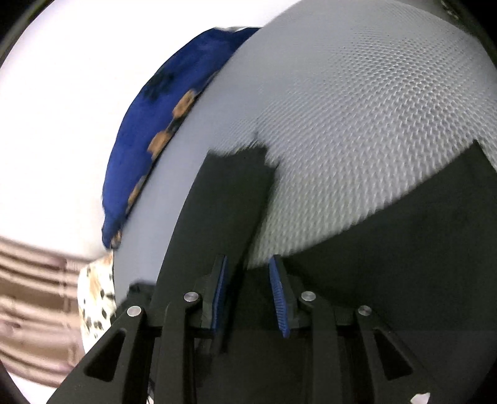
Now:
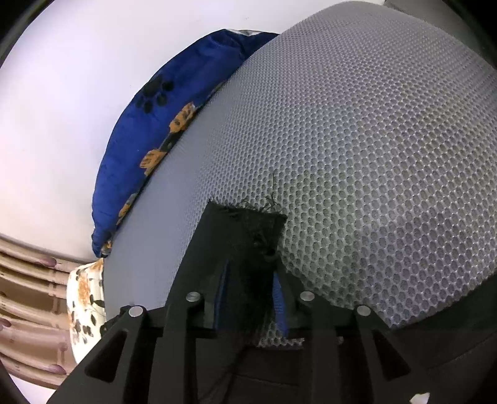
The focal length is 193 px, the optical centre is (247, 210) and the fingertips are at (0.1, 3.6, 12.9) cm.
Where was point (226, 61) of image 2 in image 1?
[218, 54]
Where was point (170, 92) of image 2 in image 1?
[173, 81]
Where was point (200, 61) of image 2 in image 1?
[196, 55]
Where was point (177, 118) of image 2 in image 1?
[180, 102]
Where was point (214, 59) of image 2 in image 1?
[208, 52]
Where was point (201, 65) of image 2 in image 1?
[197, 58]
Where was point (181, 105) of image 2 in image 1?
[184, 92]
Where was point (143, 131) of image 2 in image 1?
[150, 118]
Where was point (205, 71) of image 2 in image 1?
[201, 62]
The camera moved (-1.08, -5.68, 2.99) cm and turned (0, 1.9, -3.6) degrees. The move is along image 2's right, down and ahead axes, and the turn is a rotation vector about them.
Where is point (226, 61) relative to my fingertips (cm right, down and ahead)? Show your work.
Same point in image 1: (218, 54)
Lens distortion: too large to triangulate
Estimated depth ≈ 20.4 cm
Right of the camera ≈ -2.9 cm
Down from the camera ≈ -20.4 cm
Offset = (right, down, depth) - fingertips = (-2.9, -20.4, 20.4) - (0.1, 3.6, 12.9) = (-3.0, -24.0, 7.5) cm
Is that point where the fingertips would close? no
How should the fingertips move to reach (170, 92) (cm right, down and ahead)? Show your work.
Same point in image 1: (173, 81)
Lens distortion: too large to triangulate
Estimated depth ≈ 22.1 cm
Right of the camera ≈ -11.0 cm
Down from the camera ≈ -17.0 cm
Offset = (right, down, depth) - fingertips = (-11.0, -17.0, 22.1) - (0.1, 3.6, 12.9) = (-11.1, -20.6, 9.2) cm
Is that point where the fingertips would close? no
